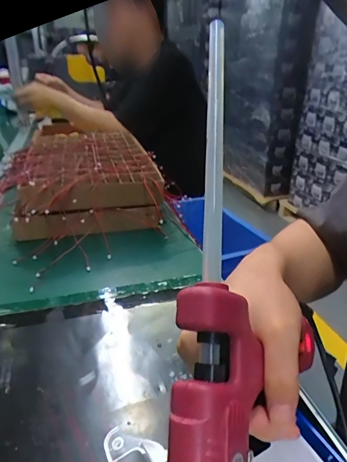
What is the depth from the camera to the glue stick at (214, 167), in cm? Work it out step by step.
Edges: (217, 19), (210, 281)
Actual size across the view ≈ 18.3 cm
Size in the image = √((217 - 210)² + (281 - 19)²) = 262 px
Focal length ≈ 370 px
Depth = focal length · actual size / size in the image = 370 · 18.3 / 262 = 25.8 cm
